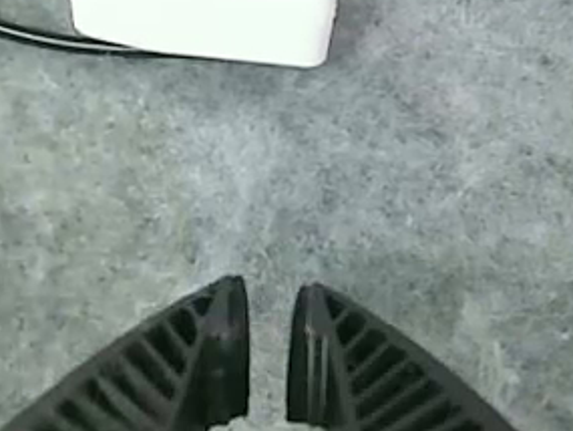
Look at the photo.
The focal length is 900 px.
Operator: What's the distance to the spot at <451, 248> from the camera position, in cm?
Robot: That's 17.5 centimeters.
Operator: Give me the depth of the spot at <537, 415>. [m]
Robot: Estimated at 0.166 meters.
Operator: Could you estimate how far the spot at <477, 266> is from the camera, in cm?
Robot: 17.4 centimeters, roughly.
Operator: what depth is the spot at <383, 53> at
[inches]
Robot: Around 7.4 inches.
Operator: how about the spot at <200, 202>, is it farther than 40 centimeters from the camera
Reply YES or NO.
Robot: NO
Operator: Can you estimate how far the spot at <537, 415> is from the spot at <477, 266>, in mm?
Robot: I get 29 millimeters.
